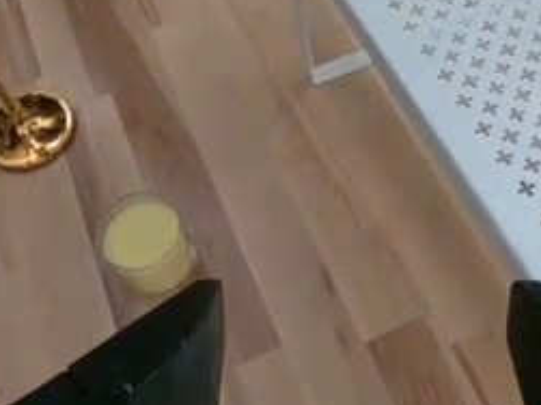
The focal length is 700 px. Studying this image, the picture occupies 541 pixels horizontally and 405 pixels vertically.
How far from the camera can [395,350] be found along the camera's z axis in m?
0.402

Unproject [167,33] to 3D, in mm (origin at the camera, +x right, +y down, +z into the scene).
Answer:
(-80, -132, 547)

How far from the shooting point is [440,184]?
452 millimetres

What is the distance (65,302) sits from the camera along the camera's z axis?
44.3 cm

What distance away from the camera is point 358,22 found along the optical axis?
1.062 ft

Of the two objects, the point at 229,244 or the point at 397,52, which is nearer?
the point at 397,52

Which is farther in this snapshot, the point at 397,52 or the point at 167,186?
the point at 167,186

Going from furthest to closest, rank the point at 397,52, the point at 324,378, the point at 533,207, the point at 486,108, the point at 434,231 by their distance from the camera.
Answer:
the point at 434,231 > the point at 324,378 > the point at 397,52 > the point at 486,108 > the point at 533,207

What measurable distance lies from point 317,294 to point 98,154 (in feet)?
0.621

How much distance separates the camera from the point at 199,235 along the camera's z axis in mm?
455

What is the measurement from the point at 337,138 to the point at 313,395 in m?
0.176

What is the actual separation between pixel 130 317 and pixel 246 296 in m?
0.072

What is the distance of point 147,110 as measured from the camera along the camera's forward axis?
1.677ft

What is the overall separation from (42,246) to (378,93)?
25.2cm

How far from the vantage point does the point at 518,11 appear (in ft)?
1.029

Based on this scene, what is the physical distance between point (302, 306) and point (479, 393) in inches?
4.43

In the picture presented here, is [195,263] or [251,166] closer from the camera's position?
[195,263]

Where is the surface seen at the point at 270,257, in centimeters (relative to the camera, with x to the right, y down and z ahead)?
(0.1, 3.4, 44.1)

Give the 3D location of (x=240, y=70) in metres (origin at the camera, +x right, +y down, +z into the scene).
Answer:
(-0.021, -0.099, 0.519)

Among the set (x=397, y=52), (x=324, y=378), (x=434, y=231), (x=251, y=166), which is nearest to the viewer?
(x=397, y=52)

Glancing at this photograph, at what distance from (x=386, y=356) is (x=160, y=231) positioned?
0.492 feet

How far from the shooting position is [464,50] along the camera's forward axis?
0.306 meters

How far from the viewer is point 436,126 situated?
288mm
